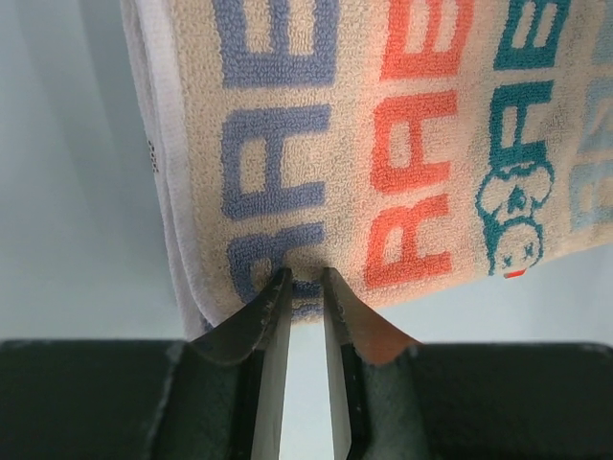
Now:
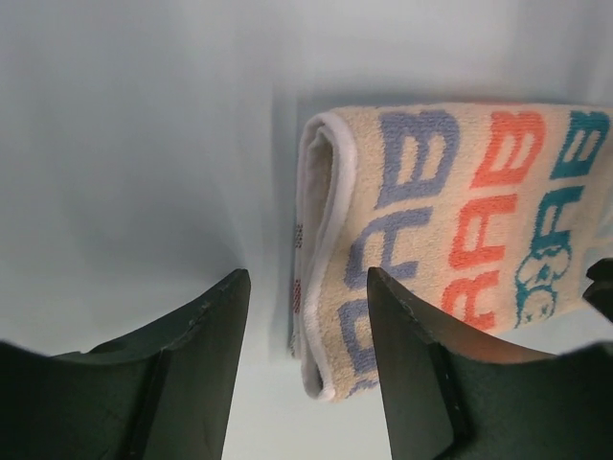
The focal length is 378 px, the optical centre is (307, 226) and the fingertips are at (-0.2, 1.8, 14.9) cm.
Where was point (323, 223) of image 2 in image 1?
[156, 113]
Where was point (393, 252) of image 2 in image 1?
[281, 168]
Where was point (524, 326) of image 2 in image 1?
[502, 272]
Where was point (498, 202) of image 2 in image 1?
[430, 102]
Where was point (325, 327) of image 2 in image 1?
[211, 277]
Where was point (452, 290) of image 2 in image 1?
[383, 223]
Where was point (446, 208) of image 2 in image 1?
[351, 107]
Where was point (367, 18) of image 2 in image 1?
out of view
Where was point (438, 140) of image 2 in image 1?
out of view
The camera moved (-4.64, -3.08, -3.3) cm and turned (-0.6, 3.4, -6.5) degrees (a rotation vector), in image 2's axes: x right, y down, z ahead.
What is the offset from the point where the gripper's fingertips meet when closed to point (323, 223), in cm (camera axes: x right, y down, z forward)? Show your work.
Match in image 1: (156, 113)
Lens distortion: small
Without the rotation = (156, 113) rotated by (0.6, -3.4, 6.5) degrees = (143, 88)
Disparity in x = 143 − 323 = -180 px
Pixels from centre = 143 − 307 = -164 px
Depth = (focal length × move right − pixels from centre × move ahead) / disparity = (378 × (-4.64) − (-164) × (-3.3)) / (-180) = (-1753.92 − 541.2) / (-180) = -2295.12 / (-180) = 12.8 cm
Right of the camera = (x − centre x) × depth / focal length = (323 − 307) × 12.8 / 378 = 0.5 cm
Down from the camera = (y − centre y) × depth / focal length = (223 − 226) × 12.8 / 378 = -0.1 cm
Offset = (right, down, depth) − fingertips = (0.5, -0.1, 12.8) − (-0.2, 1.8, 14.9) = (0.7, -1.9, -2.1) cm
Is that point where the fingertips would close? no
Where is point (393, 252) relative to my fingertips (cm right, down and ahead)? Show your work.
Match in image 1: (281, 168)
Lens distortion: small
Without the rotation = (281, 168) rotated by (0.6, -3.4, 6.5) degrees = (265, 160)
Disparity in x = 265 − 393 = -128 px
Pixels from centre = 265 − 307 = -42 px
Depth = (focal length × move right − pixels from centre × move ahead) / disparity = (378 × (-4.64) − (-42) × (-3.3)) / (-128) = (-1753.92 − 138.6) / (-128) = -1892.52 / (-128) = 14.8 cm
Right of the camera = (x − centre x) × depth / focal length = (393 − 307) × 14.8 / 378 = 3.4 cm
Down from the camera = (y − centre y) × depth / focal length = (252 − 226) × 14.8 / 378 = 1.0 cm
Offset = (right, down, depth) − fingertips = (3.4, 1.0, 14.8) − (-0.2, 1.8, 14.9) = (3.6, -0.8, -0.1) cm
Is that point where the fingertips would close? maybe
